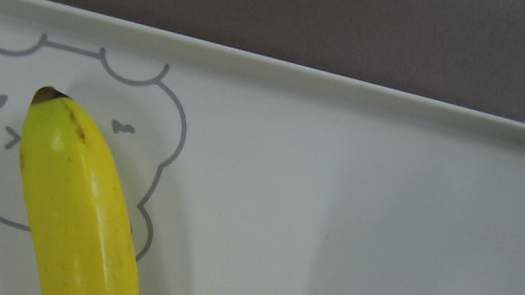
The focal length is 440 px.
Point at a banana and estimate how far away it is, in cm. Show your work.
Position in the image: (73, 193)
Edges: (36, 254), (133, 249)
Apparent size = sqrt((133 - 36)^2 + (254 - 249)^2) = 97 px
Physical size ≈ 3.7 cm
Depth = focal length * physical size / apparent size = 440 * 3.7 / 97 = 16.8 cm
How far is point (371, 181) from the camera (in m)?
0.220
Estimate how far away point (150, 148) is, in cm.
20.6
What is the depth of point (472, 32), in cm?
22.3
